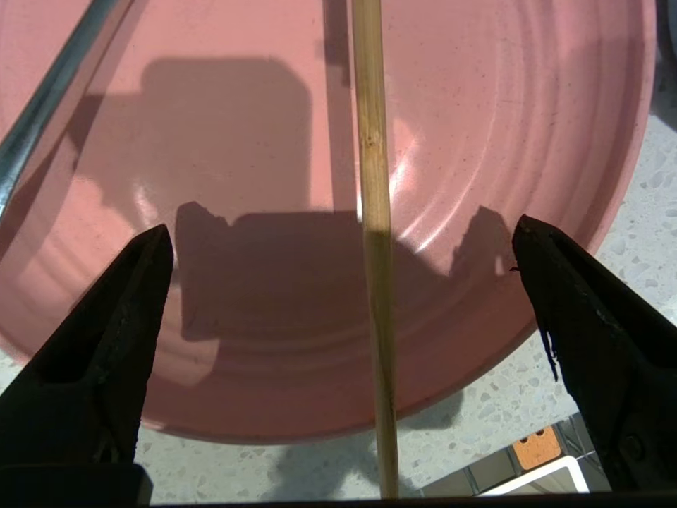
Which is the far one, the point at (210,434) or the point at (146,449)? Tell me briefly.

That's the point at (146,449).

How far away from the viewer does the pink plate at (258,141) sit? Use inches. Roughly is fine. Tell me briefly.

Roughly 6 inches.

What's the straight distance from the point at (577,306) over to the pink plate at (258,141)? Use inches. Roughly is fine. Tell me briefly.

4 inches or so.

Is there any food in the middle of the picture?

No, there isn't any food there.

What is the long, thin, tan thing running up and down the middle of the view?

A wooden stick

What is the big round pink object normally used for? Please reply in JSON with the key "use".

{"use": "holding or serving food"}

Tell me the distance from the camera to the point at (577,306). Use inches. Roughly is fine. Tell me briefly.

Depth: 4 inches.

